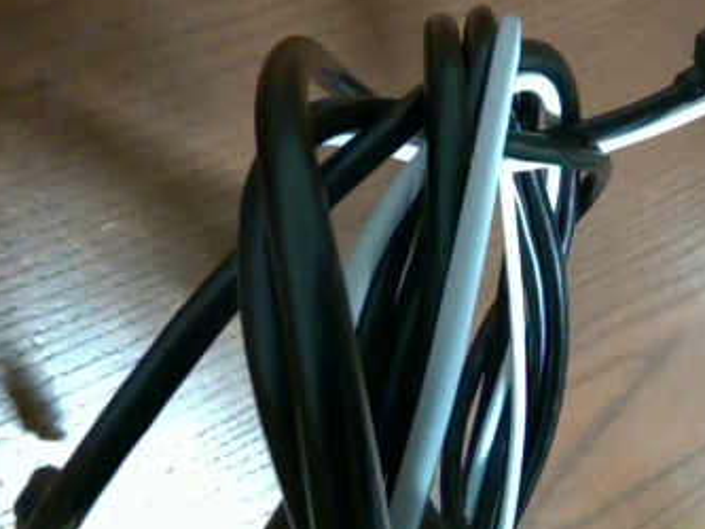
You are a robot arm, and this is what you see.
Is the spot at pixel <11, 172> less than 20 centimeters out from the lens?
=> Yes
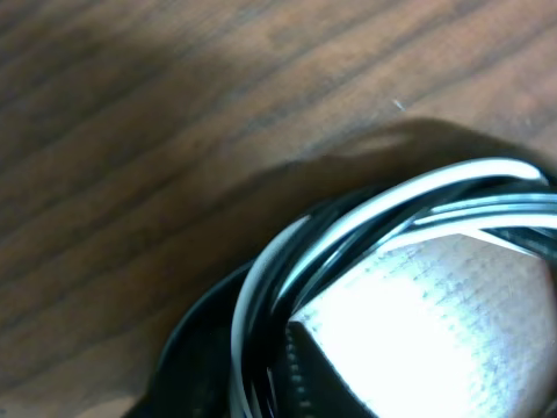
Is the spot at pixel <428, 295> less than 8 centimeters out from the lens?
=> No
